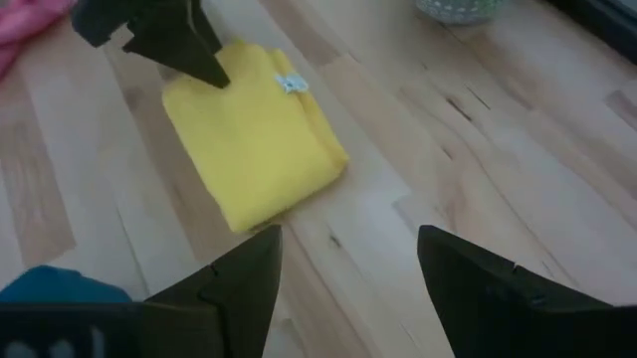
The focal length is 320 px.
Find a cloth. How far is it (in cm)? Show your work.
Pixel: (266, 152)
Endpoints: (194, 164), (310, 95)
Size in pixels = √((310 - 194)² + (164 - 95)²) = 135 px
Physical size ≈ 11.2 cm
Depth = focal length × physical size / size in pixels = 320 × 11.2 / 135 = 26.5 cm
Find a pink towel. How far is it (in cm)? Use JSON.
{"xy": [21, 26], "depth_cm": 35.2}
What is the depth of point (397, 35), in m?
0.317
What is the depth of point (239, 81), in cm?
27.8
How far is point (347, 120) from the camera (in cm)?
28.9
